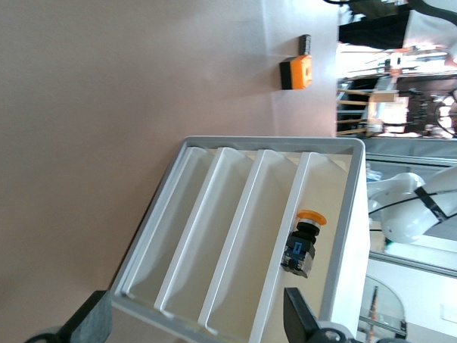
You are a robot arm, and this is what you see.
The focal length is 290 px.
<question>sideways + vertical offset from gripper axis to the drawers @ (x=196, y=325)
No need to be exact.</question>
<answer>You'd move 0.01 m left and 0.12 m down.</answer>
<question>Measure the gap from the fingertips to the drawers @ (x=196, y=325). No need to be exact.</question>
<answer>About 0.21 m straight-line.</answer>
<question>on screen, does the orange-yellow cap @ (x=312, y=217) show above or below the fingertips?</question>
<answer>The orange-yellow cap @ (x=312, y=217) appears above the fingertips in the photo.</answer>
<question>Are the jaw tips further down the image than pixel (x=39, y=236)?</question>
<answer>Yes.</answer>
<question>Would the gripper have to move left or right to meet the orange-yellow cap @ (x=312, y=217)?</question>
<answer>Right!</answer>
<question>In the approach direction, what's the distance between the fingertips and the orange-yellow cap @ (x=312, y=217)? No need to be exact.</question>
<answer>0.21 m.</answer>
